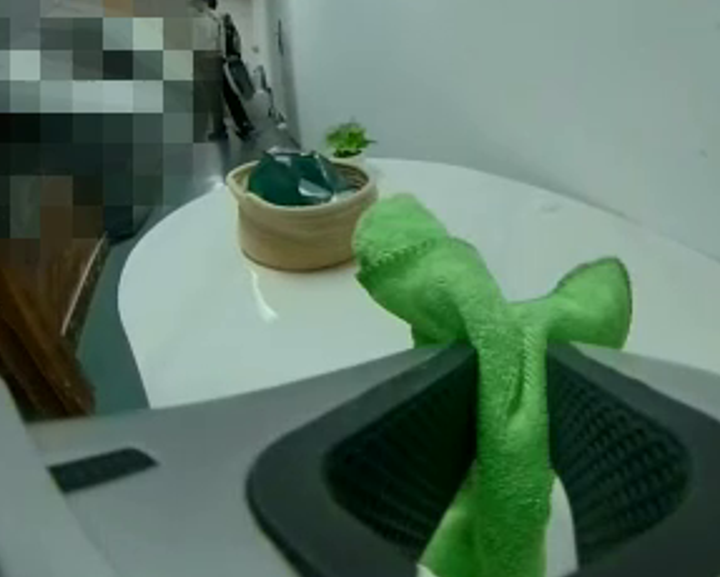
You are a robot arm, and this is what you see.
> How far does the cloth located at 502,380 lie from the point of view of this shot? No need to be exact. Write numbers in words.
One hundred eleven millimetres
> Which is the more faraway one, the surface at 432,274 or the surface at 390,400?
The surface at 432,274
> Check whether the distance from the camera to the surface at 179,234 exceeds 290 millimetres.
Yes
> Estimate how far from the lens the surface at 370,21 is. No need to be exact. Write numbers in words.
One thousand sixty-four millimetres
> Say which is nearer to the lens: the surface at 510,169 or the surface at 390,455.
The surface at 390,455
> Distance of the surface at 681,229 from the lens? No need to be exact. Write numbers in words.
Three hundred forty-three millimetres
